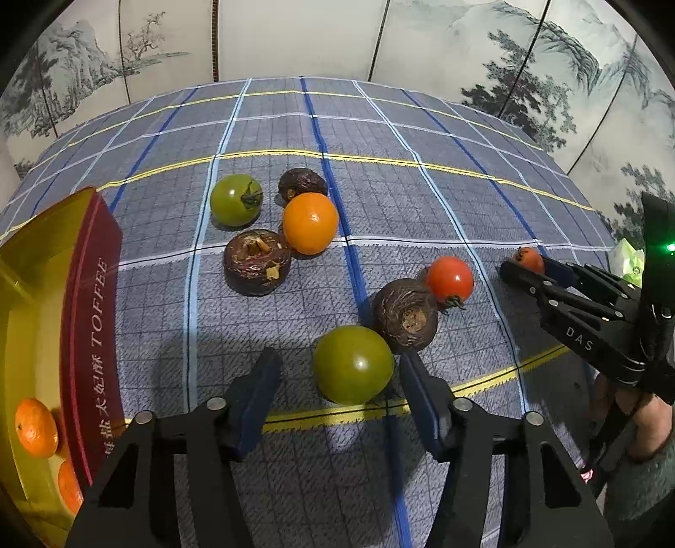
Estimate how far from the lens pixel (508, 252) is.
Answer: From where the picture was taken, pixel (508, 252) is about 20.0 centimeters away.
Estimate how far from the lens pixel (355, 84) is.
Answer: From where the picture was taken, pixel (355, 84) is about 39.4 centimeters away.
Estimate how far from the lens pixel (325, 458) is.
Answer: From where the picture was taken, pixel (325, 458) is about 10.5 centimeters away.
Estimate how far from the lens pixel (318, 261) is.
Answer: From where the picture was taken, pixel (318, 261) is about 16.2 centimeters away.
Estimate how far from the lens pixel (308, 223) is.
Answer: From where the picture was taken, pixel (308, 223) is about 14.4 centimeters away.
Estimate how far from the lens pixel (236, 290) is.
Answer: From where the picture was taken, pixel (236, 290) is about 14.0 centimeters away.
